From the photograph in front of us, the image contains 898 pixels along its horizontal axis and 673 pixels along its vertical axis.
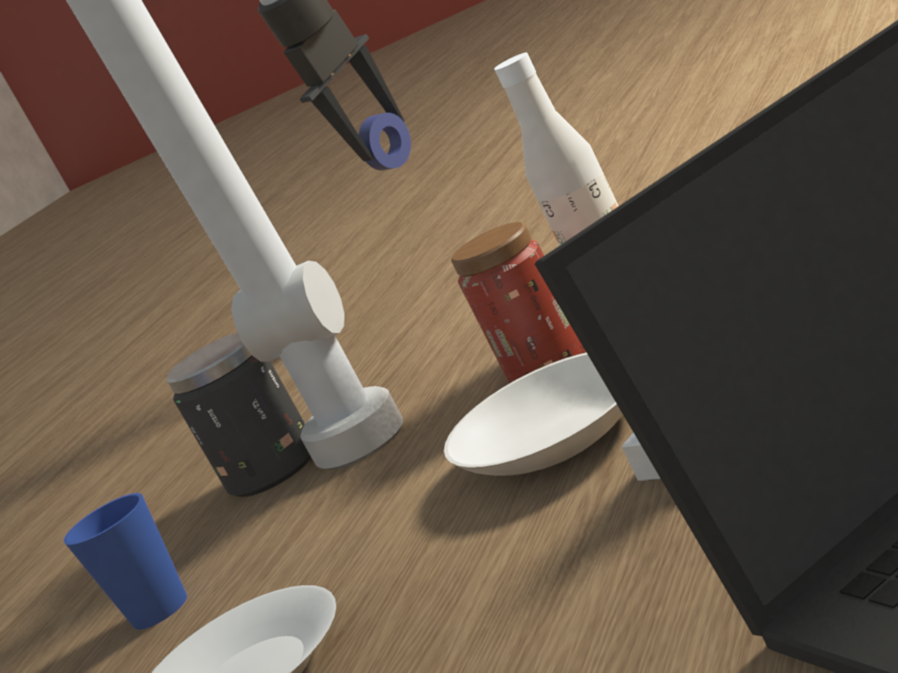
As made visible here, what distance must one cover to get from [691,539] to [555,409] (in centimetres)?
27.6

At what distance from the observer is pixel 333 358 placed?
1205 mm

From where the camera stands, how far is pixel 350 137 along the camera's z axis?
1544 millimetres

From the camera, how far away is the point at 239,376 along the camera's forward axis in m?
1.22

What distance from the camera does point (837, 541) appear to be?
71.3cm

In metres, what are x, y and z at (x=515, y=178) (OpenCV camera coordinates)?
(0.089, -0.211, 1.930)

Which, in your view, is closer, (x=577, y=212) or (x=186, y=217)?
(x=577, y=212)

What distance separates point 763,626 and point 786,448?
8.6cm

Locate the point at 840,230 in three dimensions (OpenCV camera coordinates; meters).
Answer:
(0.198, -0.054, 0.733)

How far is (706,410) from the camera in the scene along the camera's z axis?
691mm

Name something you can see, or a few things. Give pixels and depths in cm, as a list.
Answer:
- jar (239, 416): 122.6 cm
- bowl (535, 421): 109.0 cm

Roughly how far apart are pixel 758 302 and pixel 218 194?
557 millimetres

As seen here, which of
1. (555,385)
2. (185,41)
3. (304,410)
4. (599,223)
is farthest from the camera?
(185,41)

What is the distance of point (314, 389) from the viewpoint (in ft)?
3.96

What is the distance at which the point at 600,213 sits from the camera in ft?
3.98

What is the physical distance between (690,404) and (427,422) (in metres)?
0.55

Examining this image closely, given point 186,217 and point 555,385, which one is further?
point 186,217

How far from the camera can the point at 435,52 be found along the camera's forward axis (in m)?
3.79
